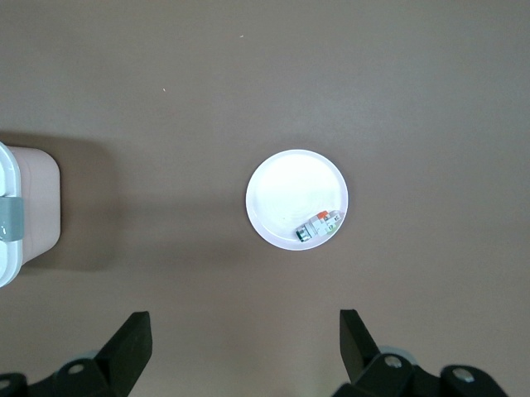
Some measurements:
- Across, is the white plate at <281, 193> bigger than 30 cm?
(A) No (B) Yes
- A
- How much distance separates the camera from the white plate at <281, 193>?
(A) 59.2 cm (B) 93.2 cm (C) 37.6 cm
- A
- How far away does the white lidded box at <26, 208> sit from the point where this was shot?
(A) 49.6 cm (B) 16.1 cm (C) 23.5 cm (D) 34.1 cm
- A
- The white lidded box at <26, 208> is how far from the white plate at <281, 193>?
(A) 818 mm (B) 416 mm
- B
